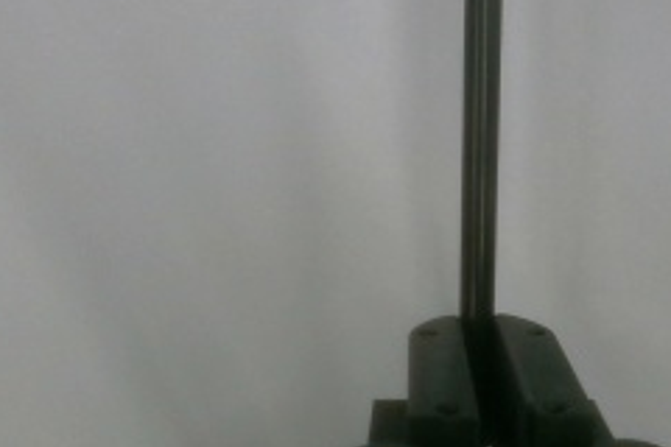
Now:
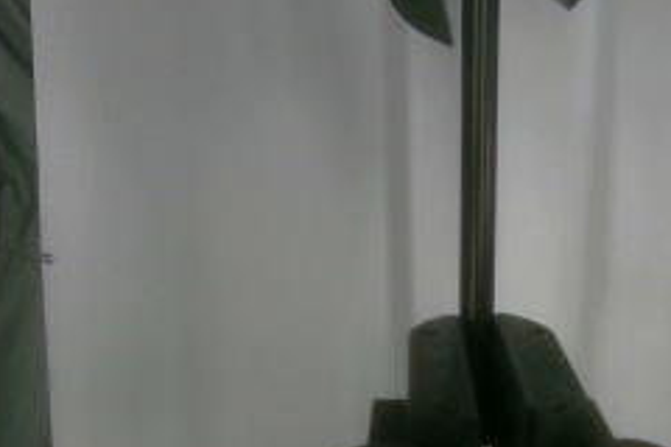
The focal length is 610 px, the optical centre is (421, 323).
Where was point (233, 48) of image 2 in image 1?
out of view
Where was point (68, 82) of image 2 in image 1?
out of view
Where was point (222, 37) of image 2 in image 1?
out of view
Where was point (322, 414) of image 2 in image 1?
out of view
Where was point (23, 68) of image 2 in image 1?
out of view
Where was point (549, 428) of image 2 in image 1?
on the gripper
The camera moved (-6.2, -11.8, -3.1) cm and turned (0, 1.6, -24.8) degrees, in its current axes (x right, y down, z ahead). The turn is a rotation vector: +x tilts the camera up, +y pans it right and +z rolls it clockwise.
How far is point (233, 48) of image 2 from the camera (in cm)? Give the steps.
Match in image 1: out of view, so can't triangulate
Estimated depth ~ 15.5 cm
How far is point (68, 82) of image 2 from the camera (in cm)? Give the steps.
Match in image 1: out of view, so can't triangulate
Estimated depth ~ 15.9 cm
